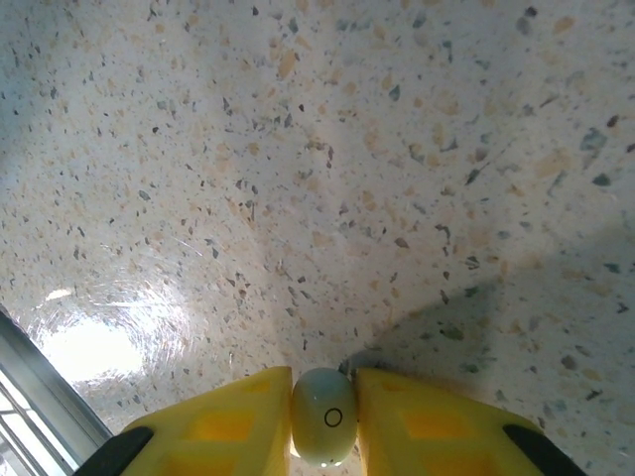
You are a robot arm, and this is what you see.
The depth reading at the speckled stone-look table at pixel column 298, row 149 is 8.5 centimeters.
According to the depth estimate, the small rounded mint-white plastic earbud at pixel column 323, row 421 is 8.5 centimeters from the camera.
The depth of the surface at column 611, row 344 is 6.5 centimeters.
